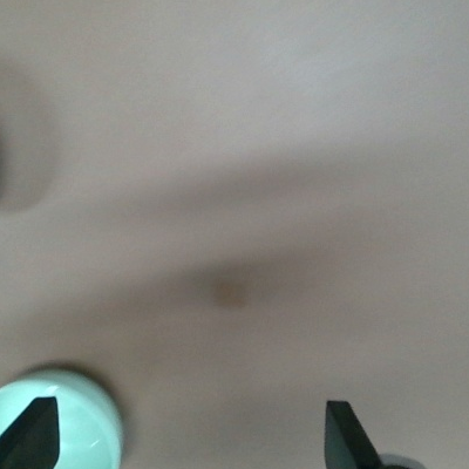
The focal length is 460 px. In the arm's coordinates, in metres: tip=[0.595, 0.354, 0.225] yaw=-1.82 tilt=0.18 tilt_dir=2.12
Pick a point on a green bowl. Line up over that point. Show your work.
Green bowl: at (72, 460)
Going straight down, the gripper lands at: (244, 248)
Error right in the image ≈ -0.159 m
Error up in the image ≈ -0.201 m
Image right, in the arm's axes = (cos(yaw), sin(yaw)) = (cos(-1.82), sin(-1.82)) = (-0.247, -0.969)
Image up, in the arm's axes = (-sin(yaw), cos(yaw)) = (0.969, -0.247)
Move = error right × image right + error up × image up = -0.159 × (-0.247, -0.969) + (-0.201) × (0.969, -0.247) = (-0.155, 0.204) m
New position = tip + move = (0.595, 0.354) + (-0.155, 0.204) = (0.440, 0.558) m
Distance to move = √((-0.155)² + 0.204²) = 0.256 m
Lined up already (within 0.02 m)? 0.256 ≥ 0.02, so no
